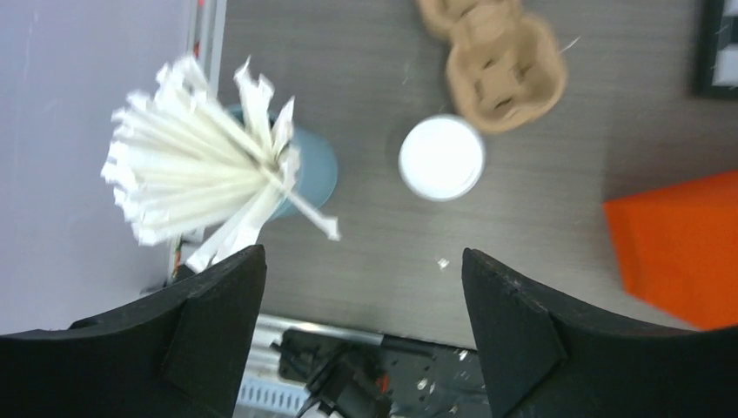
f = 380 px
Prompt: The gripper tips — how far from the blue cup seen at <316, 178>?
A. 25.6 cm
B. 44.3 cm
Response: A

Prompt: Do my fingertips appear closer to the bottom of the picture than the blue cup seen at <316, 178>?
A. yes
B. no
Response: A

